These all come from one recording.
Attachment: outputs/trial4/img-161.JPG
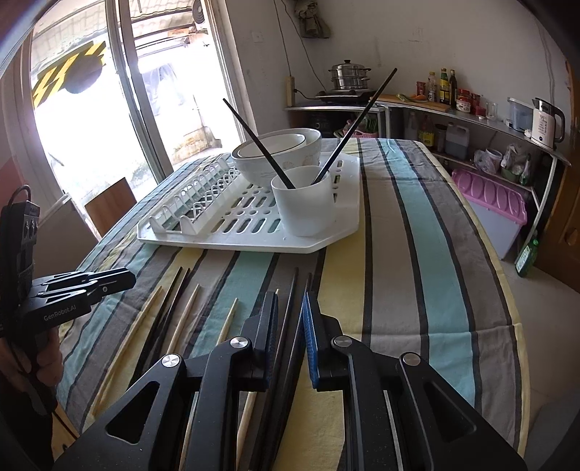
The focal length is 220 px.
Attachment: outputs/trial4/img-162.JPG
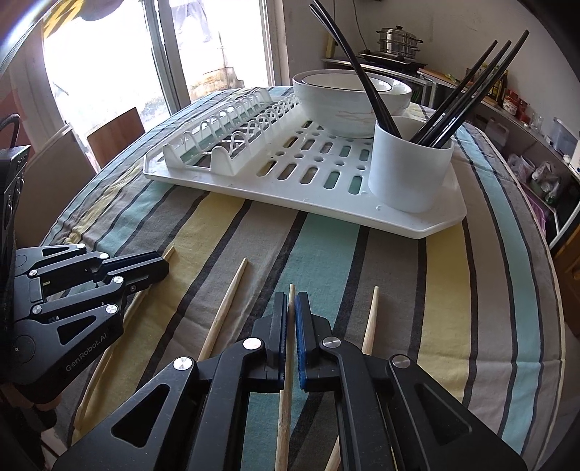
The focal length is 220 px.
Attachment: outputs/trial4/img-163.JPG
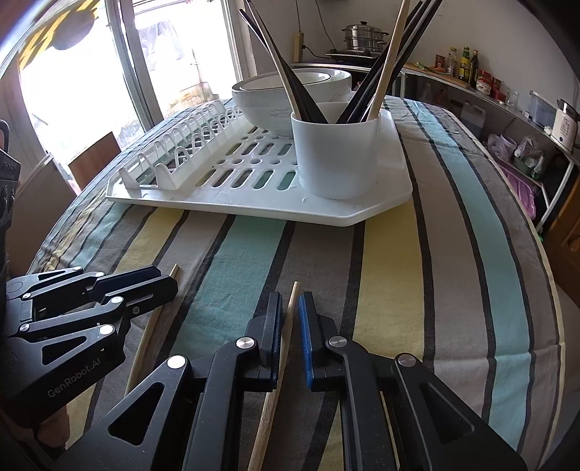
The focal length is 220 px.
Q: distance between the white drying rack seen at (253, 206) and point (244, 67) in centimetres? 139.2 cm or so.
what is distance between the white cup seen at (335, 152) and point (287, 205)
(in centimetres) Somewhere around 5.4 cm.
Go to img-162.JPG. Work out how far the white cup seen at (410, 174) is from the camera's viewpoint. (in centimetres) 13.9 cm from the camera.
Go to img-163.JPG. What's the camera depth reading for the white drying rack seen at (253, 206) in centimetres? It's 16.3 cm away.
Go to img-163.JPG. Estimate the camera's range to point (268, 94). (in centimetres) 19.3 cm from the camera.
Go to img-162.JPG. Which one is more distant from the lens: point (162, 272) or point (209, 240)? My answer is point (209, 240).
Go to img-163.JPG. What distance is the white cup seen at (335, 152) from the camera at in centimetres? 13.7 cm from the camera.
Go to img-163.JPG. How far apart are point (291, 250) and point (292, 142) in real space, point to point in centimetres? About 16.0 cm.
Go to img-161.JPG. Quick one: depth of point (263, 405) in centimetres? The depth is 13.7 cm.
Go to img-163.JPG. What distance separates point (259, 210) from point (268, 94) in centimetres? Approximately 13.2 cm.
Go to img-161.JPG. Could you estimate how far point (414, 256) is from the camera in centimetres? About 21.6 cm from the camera.
